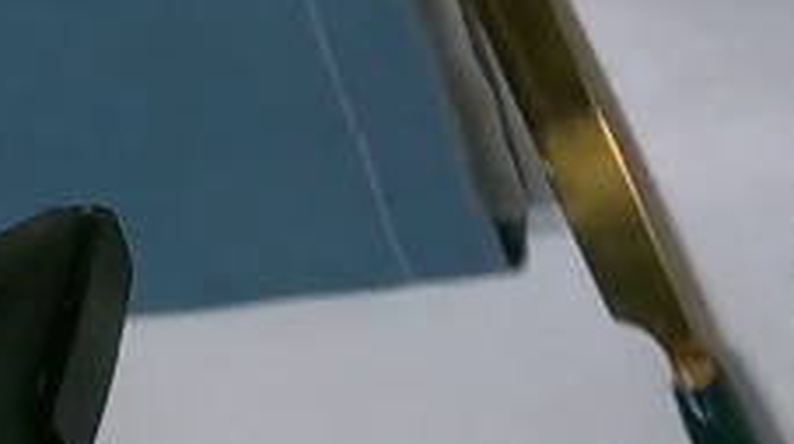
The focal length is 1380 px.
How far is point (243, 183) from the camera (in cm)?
26.6
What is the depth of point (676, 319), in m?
0.250
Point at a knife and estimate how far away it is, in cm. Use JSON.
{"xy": [571, 113], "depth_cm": 23.7}
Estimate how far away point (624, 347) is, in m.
0.261
